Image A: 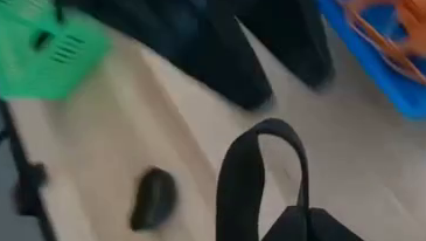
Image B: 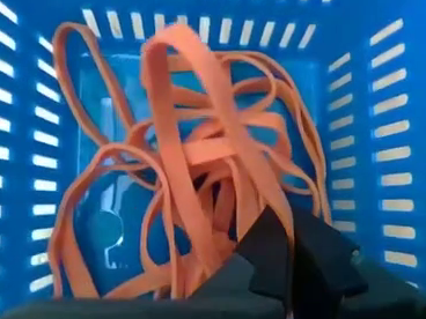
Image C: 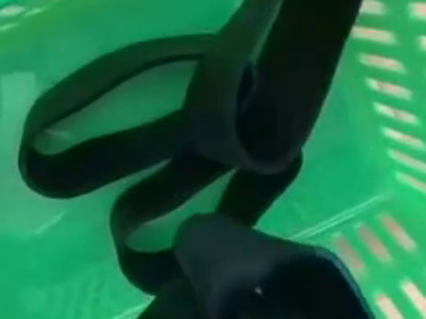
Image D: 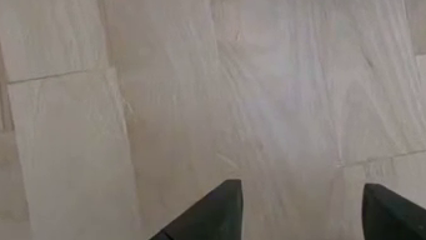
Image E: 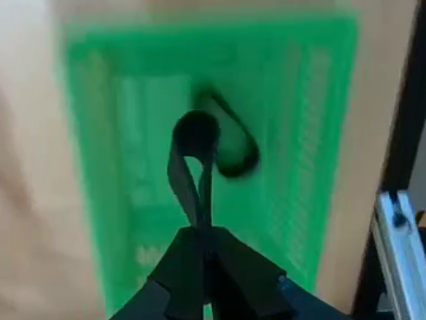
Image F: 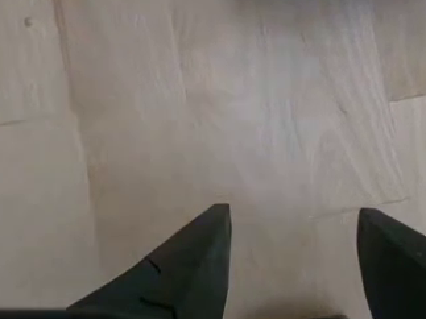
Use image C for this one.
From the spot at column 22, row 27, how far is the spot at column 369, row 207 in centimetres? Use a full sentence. Taking depth into account, the spot at column 22, row 27 and the spot at column 369, row 207 are 10.4 centimeters apart.
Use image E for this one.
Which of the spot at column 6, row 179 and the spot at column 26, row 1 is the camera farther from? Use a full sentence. Between the spot at column 6, row 179 and the spot at column 26, row 1, the one lying at greater depth is the spot at column 6, row 179.
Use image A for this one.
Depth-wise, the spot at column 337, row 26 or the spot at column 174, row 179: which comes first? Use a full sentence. Of the spot at column 337, row 26 and the spot at column 174, row 179, the shallower in depth is the spot at column 337, row 26.
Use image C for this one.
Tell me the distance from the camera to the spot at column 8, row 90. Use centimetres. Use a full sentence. The spot at column 8, row 90 appears at a camera distance of 14.2 centimeters.
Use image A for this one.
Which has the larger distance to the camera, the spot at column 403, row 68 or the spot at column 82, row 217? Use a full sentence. Looking at the spot at column 403, row 68 and the spot at column 82, row 217, the one further back is the spot at column 82, row 217.
